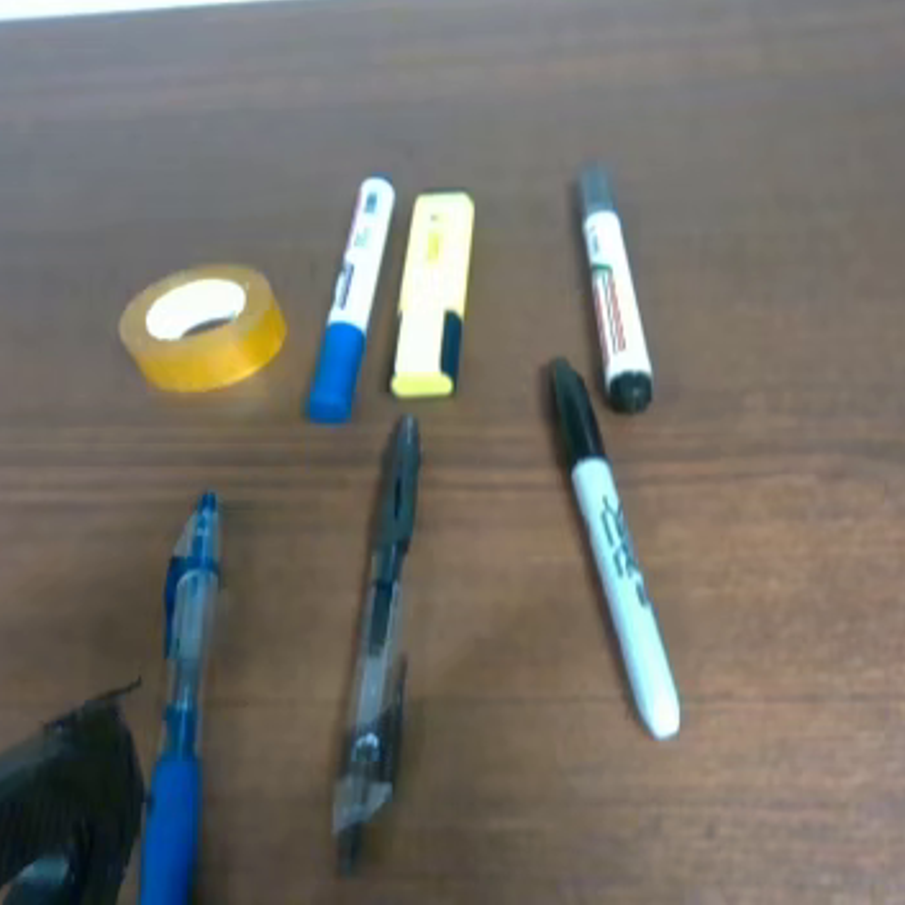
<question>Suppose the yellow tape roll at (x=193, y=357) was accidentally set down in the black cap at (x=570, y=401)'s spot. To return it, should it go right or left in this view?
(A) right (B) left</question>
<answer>B</answer>
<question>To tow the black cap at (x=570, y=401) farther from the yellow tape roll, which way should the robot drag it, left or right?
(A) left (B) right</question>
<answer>B</answer>
